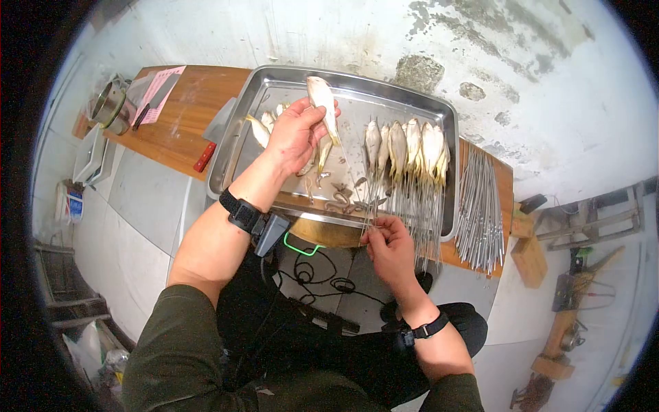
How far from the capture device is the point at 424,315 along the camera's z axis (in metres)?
0.30

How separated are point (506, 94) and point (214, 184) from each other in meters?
0.77

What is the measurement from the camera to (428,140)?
18.02 inches

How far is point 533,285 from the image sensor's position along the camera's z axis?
897 millimetres

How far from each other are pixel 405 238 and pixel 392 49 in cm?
44.8

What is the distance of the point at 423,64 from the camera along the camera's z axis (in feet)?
1.39

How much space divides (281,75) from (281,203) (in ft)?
1.34

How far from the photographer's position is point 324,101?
310mm

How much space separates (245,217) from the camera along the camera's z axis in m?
0.26

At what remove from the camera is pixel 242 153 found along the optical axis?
0.47 metres

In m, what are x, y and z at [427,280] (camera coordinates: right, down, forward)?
(0.303, 0.295, 0.780)

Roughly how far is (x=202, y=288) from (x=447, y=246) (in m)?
0.59

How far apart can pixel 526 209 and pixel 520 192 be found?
0.16 meters

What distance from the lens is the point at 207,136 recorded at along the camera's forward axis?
0.51 metres

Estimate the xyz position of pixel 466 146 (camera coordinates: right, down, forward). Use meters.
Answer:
(0.400, -0.214, 0.641)

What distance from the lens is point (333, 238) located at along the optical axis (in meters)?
0.46

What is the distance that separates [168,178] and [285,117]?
93.3 centimetres

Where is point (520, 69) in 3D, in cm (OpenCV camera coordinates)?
(39.3, -32.3, 28.9)
